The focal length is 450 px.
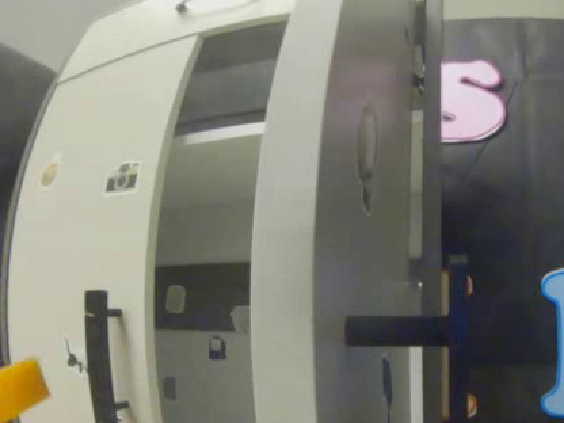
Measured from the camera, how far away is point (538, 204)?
0.704 m

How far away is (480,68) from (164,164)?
727 mm

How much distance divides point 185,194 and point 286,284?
608 mm

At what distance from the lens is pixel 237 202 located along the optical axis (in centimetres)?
73.6

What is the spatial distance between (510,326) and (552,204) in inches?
10.93

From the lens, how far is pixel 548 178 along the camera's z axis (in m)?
0.707

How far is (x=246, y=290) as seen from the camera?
28.80 inches

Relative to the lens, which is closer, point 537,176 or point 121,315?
point 121,315

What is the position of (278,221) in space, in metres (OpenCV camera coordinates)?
(-0.001, 0.003, 0.100)

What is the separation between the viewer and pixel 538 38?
2.671ft

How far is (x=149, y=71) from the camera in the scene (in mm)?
501

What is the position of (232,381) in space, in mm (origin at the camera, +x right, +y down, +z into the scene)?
(-102, 319, 702)

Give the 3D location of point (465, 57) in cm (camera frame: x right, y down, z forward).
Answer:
(37.1, -42.1, 88.4)

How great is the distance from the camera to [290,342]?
9.1 cm

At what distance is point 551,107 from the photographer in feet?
2.443

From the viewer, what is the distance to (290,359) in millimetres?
89

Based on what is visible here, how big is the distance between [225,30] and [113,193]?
0.797ft

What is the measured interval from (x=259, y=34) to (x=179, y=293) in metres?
0.493

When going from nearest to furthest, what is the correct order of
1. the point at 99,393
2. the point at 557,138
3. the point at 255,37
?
the point at 99,393 < the point at 255,37 < the point at 557,138

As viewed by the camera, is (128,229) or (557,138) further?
(557,138)

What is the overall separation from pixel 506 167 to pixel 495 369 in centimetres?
44.9

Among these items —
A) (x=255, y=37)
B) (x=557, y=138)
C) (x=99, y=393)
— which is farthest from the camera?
(x=557, y=138)

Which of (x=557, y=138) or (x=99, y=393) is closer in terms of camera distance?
(x=99, y=393)
